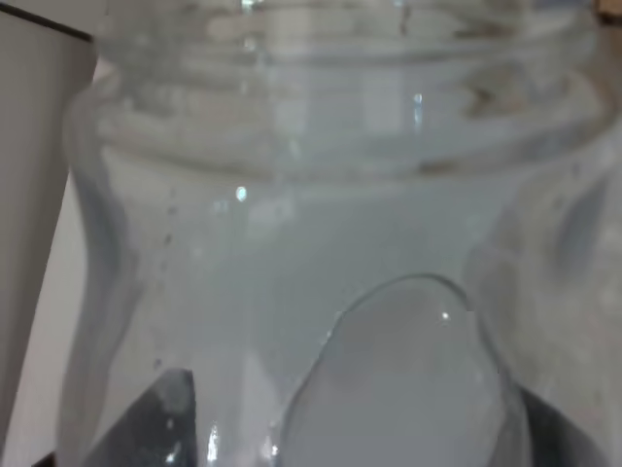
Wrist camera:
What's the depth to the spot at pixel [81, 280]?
about 28.0 centimetres
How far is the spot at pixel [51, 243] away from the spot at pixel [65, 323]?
about 4.0 centimetres
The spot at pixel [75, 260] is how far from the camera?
about 28.4 centimetres
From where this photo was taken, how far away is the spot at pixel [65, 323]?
about 28.5 centimetres
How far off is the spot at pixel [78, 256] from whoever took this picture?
about 28.2 centimetres
